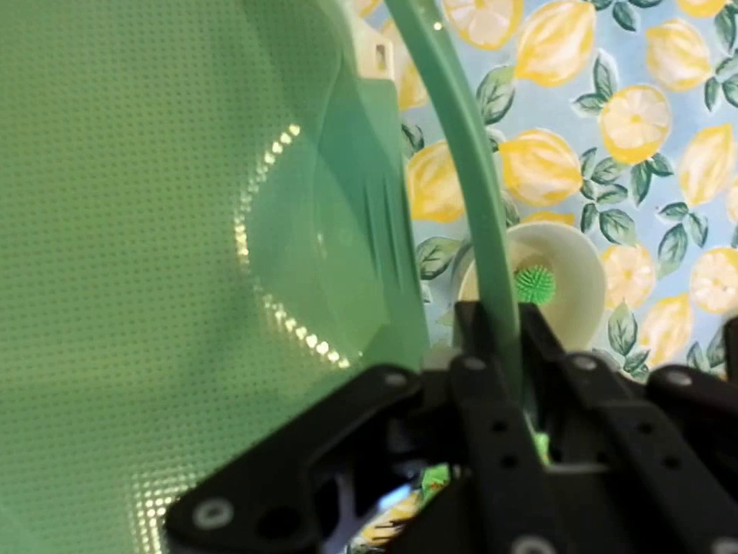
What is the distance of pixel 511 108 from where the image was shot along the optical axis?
19.98 inches

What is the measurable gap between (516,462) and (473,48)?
46.4 cm

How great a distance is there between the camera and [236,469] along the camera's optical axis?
9.5 cm

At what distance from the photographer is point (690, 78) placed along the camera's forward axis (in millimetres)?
547

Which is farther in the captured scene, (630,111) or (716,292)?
(716,292)

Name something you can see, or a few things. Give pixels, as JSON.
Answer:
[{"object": "handle", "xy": [476, 177]}]

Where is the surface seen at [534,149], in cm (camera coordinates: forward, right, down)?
(52.4, 15.6, -12.0)

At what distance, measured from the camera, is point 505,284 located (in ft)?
0.481

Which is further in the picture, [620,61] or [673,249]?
[673,249]

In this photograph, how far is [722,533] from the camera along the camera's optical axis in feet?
0.229

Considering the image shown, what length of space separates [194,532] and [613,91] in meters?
0.558

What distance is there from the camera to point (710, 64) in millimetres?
549

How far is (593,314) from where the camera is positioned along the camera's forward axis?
1.690 feet

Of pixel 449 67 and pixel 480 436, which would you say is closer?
pixel 480 436

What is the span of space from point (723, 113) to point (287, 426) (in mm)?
630

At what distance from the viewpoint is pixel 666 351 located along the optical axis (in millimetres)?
622

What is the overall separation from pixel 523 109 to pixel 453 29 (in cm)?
9.6

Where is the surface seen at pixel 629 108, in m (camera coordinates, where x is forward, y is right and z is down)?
(0.538, 0.254, -0.164)
